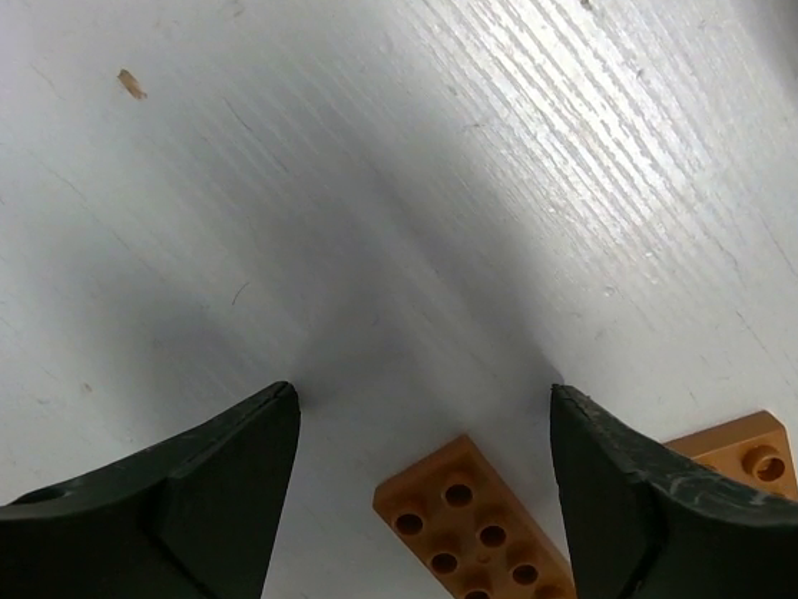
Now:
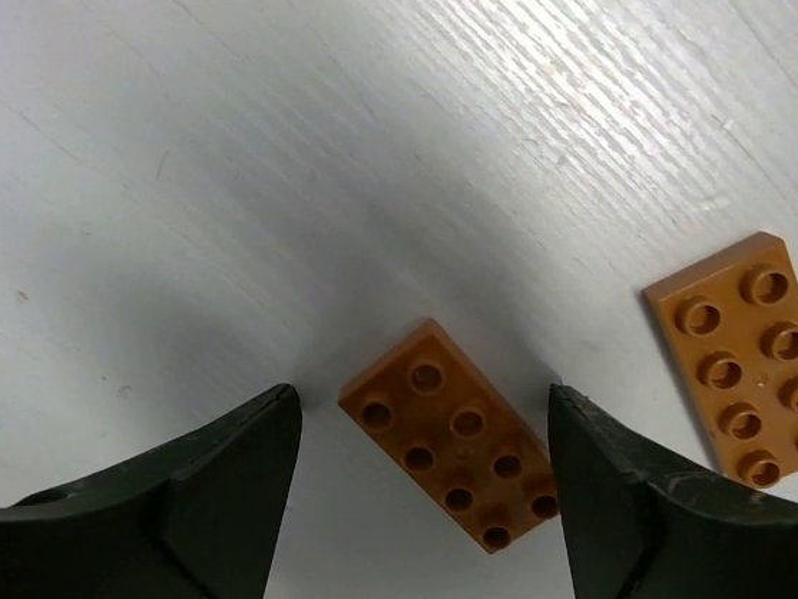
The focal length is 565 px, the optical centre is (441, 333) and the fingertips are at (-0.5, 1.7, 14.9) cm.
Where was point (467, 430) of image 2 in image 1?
[490, 540]
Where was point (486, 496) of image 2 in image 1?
[501, 596]
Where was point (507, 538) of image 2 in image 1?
out of view
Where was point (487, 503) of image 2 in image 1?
out of view
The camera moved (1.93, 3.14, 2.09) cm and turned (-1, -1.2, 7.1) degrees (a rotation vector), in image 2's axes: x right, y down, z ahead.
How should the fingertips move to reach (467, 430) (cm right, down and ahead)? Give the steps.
Match in image 1: (490, 540)
Lens distortion: small
With the camera's turn undone = (490, 540) rotated by (1, 1.2, -7.1) degrees = (526, 521)
Shift in y = 521 - 430 = 91 px
Pixels from centre = 521 - 333 = 188 px
Depth = (focal length · move down - pixels from centre · move ahead) / shift = (565 · 3.14 - 188 · 2.09) / 91 = (1774.1 - 392.92) / 91 = 1381.18 / 91 = 15.2 cm
Right of the camera = (x - centre x) · depth / focal length = (467 - 441) · 15.2 / 565 = 0.7 cm
Down from the camera = (y - centre y) · depth / focal length = (430 - 333) · 15.2 / 565 = 2.6 cm
From the fingertips = (right, down, depth) - fingertips = (0.7, 2.6, 15.2) - (-0.5, 1.7, 14.9) = (1.2, 0.9, 0.3) cm
Would the fingertips close on that exact spot? yes
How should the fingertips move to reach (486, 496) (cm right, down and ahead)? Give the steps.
Match in image 1: (501, 596)
Lens distortion: small
With the camera's turn undone = (501, 596) rotated by (1, 1.2, -7.1) degrees = (544, 575)
Shift in y = 575 - 496 = 79 px
Pixels from centre = 575 - 333 = 242 px
Depth = (focal length · move down - pixels from centre · move ahead) / shift = (565 · 3.14 - 242 · 2.09) / 79 = (1774.1 - 505.78) / 79 = 1268.32 / 79 = 16.1 cm
Right of the camera = (x - centre x) · depth / focal length = (486 - 441) · 16.1 / 565 = 1.3 cm
Down from the camera = (y - centre y) · depth / focal length = (496 - 333) · 16.1 / 565 = 4.6 cm
From the fingertips = (right, down, depth) - fingertips = (1.3, 4.6, 16.1) - (-0.5, 1.7, 14.9) = (1.8, 2.9, 1.2) cm
Would the fingertips close on that exact spot? no
